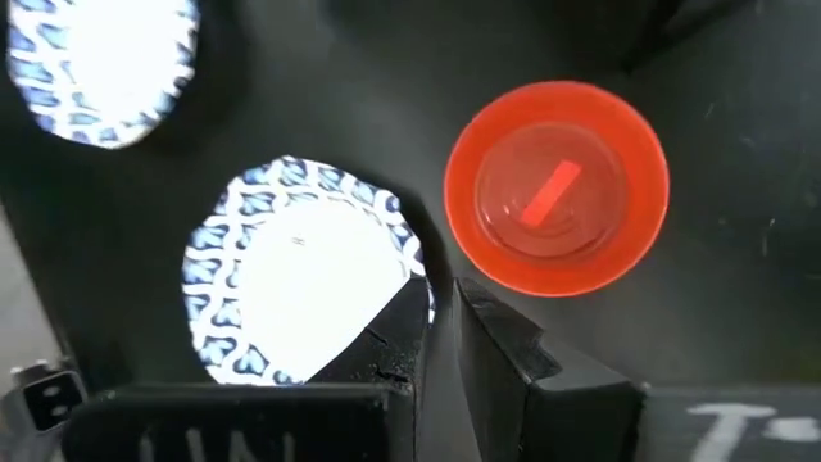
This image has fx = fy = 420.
To grasp the red bowl @ (554,188), the gripper must open about twelve centimetres.
